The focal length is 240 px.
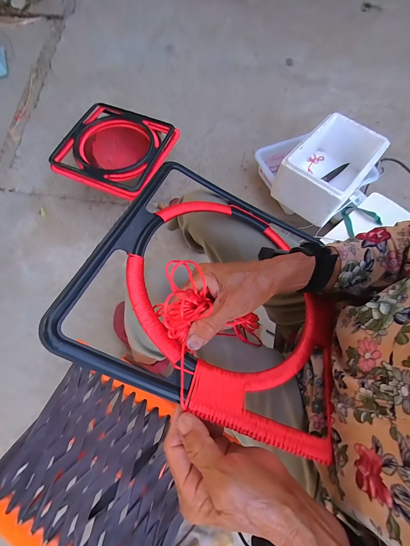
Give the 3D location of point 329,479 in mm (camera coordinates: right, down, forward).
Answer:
(134, 222, 256)

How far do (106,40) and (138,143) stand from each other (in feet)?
2.660

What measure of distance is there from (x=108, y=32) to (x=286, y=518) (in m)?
1.881

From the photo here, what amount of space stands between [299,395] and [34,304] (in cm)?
79.8

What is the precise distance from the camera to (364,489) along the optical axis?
0.201 meters

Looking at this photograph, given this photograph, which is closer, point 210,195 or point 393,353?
point 393,353

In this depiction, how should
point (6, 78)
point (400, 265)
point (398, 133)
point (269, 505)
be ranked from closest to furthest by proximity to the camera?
point (269, 505) < point (400, 265) < point (398, 133) < point (6, 78)

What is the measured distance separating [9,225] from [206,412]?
1.003 m

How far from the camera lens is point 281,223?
1.399ft

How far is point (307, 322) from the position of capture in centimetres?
33.1

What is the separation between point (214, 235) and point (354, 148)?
2.425 ft

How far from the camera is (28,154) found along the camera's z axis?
3.184 ft

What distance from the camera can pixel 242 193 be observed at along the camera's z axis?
3.037 ft

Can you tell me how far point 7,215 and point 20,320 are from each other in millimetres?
417

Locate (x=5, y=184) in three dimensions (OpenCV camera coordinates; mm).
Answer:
(-782, -347, 941)

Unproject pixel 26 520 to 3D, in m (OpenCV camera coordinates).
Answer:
(-0.245, 0.339, 0.327)

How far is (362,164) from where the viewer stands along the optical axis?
84.2cm

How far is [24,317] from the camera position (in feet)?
2.447

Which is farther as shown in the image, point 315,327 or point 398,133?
point 398,133

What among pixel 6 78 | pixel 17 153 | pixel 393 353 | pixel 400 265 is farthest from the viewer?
pixel 6 78

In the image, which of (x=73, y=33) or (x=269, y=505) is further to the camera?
(x=73, y=33)

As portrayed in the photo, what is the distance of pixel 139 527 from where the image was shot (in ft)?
1.106

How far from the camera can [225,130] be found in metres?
1.106
